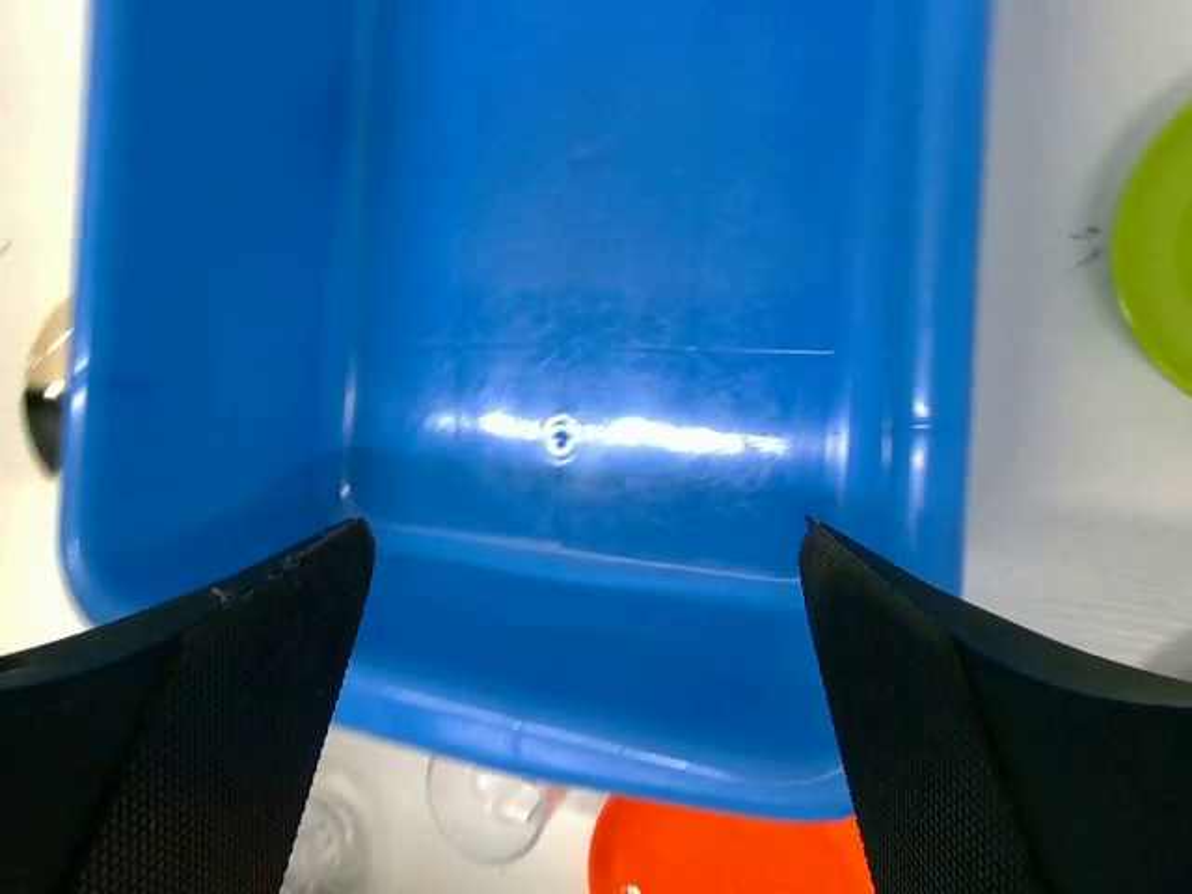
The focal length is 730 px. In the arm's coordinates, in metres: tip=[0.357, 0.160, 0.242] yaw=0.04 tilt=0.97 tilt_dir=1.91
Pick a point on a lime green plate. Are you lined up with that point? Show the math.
Lime green plate: at (1151, 228)
Where the gripper would land if lowered vertically: (784, 497)
Gap right in the image ≈ 0.149 m
Gap up in the image ≈ 0.111 m
Image right, in the arm's axes = (cos(yaw), sin(yaw)) = (cos(0.04), sin(0.04)) = (0.999, 0.040)
Image up, in the arm's axes = (-sin(yaw), cos(yaw)) = (-0.040, 0.999)
Move = gap right * image right + gap up * image up = 0.149 * (0.999, 0.040) + 0.111 * (-0.040, 0.999) = (0.144, 0.117) m
Goal = tip + move = (0.357, 0.160) + (0.144, 0.117) = (0.501, 0.277) m
Distance to move = sqrt(0.144^2 + 0.117^2) = 0.186 m
Lined up (within 0.02 m)? 0.186 >= 0.02, so no
